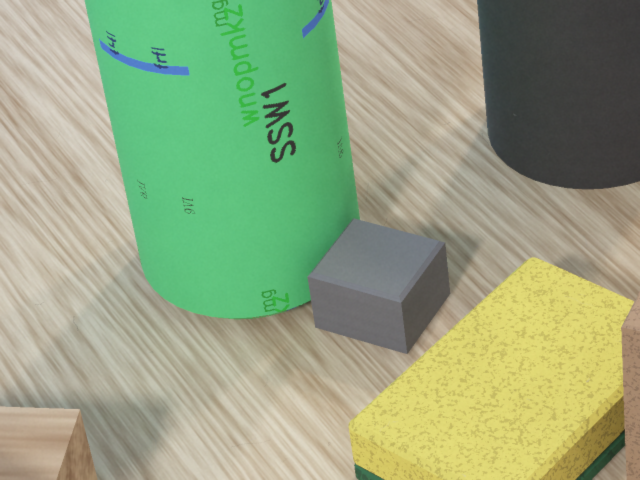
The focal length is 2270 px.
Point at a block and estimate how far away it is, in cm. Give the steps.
Position in the image: (379, 285)
Opposite edges: (315, 266), (442, 303)
Size in pixels = sqrt((442 - 315)^2 + (303 - 266)^2) = 132 px
Real size ≈ 4.5 cm
Depth = focal length * real size / size in pixels = 2270 * 4.5 / 132 = 77.4 cm
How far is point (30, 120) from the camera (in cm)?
85.8
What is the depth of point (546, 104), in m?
0.771
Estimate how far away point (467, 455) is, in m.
0.665
